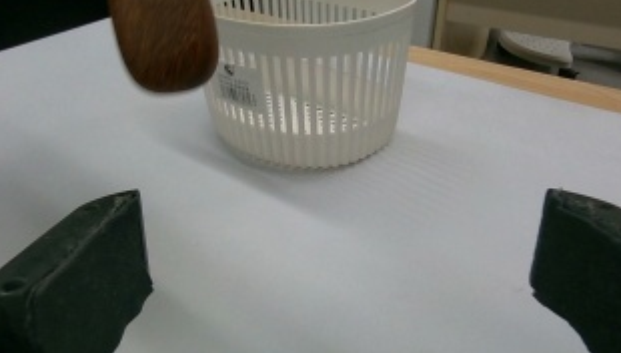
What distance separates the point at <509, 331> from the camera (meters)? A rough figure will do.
It's 0.20 meters away.
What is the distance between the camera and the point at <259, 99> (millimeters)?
Estimated at 267 millimeters.
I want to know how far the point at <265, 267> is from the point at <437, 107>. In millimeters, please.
roughly 218 millimeters
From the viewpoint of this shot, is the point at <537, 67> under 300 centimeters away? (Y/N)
Y
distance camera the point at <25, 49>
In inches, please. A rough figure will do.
Close to 20 inches.
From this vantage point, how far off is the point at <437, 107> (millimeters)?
Its depth is about 368 millimeters.
